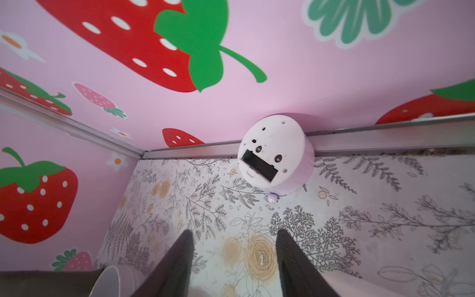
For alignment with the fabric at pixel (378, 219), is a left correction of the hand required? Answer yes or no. no
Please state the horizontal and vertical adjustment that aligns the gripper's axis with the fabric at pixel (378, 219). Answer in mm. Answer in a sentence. You'd move 116 millimeters to the right and 22 millimeters down.
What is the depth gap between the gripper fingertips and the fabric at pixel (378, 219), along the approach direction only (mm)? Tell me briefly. 34 millimeters.
